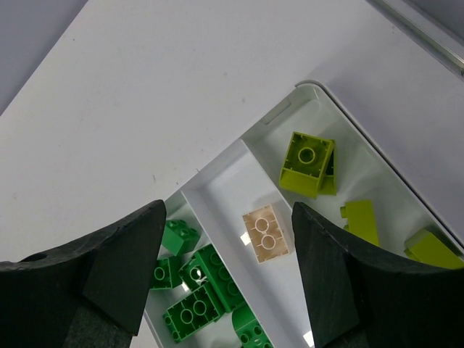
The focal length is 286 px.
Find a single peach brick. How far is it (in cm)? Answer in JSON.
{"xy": [264, 233], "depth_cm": 25.9}
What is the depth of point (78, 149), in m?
0.40
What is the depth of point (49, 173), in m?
0.42
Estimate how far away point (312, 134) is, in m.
0.27
